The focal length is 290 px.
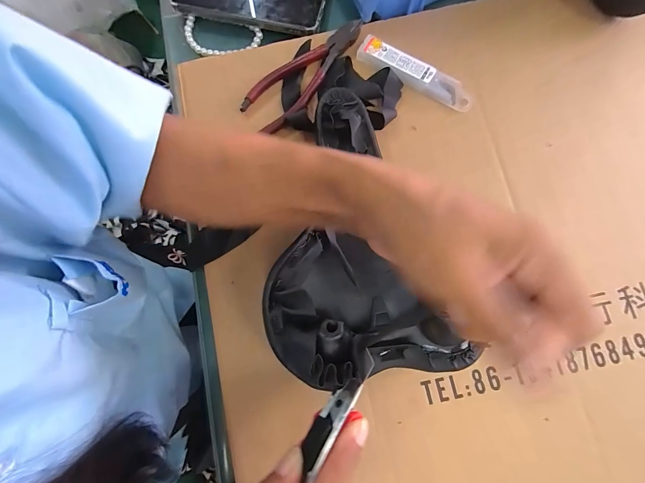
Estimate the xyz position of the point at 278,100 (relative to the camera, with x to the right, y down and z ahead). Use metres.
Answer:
(-0.044, -0.144, 0.294)

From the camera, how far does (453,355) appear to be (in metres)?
0.211

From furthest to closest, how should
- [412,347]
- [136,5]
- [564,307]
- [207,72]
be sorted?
1. [136,5]
2. [207,72]
3. [412,347]
4. [564,307]

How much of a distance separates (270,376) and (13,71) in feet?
0.820

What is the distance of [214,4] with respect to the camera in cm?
31.8

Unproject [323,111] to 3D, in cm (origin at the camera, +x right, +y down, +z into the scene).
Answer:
(0.1, -11.6, 25.8)

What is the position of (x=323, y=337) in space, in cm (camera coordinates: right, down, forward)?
(0.1, 6.6, 19.8)

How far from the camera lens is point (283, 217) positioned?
0.190 metres

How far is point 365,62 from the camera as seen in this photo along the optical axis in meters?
0.297

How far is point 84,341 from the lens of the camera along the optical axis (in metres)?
0.189

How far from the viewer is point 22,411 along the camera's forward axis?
14.7 centimetres

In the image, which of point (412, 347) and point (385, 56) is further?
point (385, 56)

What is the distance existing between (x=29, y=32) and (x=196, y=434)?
456 mm

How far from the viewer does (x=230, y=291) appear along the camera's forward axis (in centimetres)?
26.9

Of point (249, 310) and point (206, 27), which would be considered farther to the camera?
point (206, 27)

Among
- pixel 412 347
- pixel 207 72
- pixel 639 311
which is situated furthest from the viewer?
pixel 207 72

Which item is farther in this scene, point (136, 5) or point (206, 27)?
point (136, 5)

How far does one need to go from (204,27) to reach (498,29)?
320 millimetres

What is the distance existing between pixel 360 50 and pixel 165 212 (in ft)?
0.807

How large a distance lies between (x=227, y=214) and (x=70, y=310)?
112 millimetres

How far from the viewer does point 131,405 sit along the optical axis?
0.727ft

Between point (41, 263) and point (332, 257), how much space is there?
0.630 ft

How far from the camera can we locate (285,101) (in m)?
0.293
